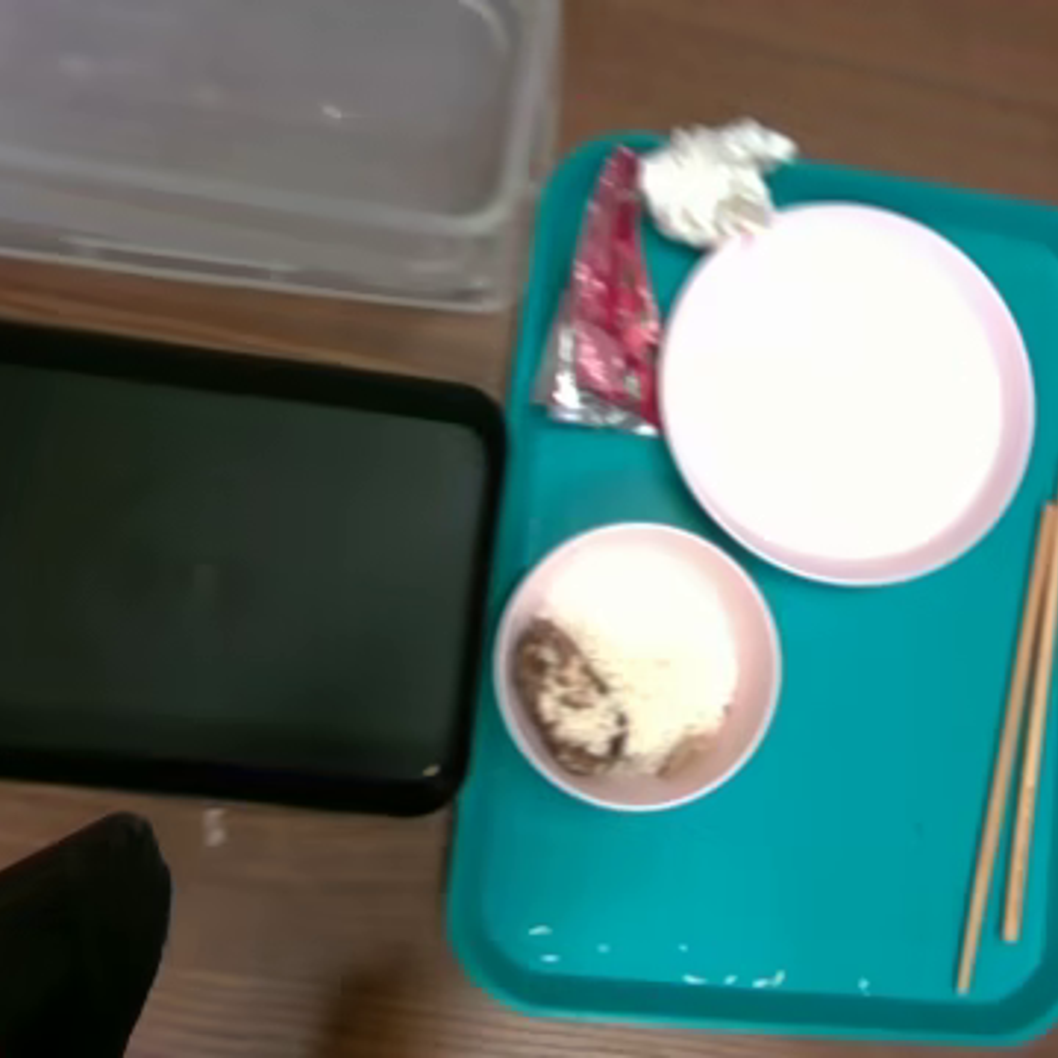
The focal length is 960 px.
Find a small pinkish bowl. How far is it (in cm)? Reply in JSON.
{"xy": [612, 792], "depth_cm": 40.4}
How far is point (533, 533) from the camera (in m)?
0.45
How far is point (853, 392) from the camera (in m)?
0.47
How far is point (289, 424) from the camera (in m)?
0.44
